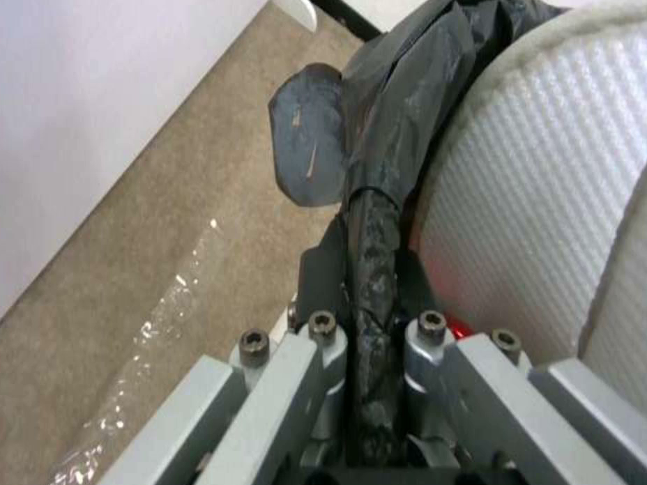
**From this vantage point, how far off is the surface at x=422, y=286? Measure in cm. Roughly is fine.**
11

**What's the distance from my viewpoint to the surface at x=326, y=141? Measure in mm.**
149

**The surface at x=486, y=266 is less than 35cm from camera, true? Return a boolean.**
True

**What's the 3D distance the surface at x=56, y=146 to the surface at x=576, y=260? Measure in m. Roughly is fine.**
0.50

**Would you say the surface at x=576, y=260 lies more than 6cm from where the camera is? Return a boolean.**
True

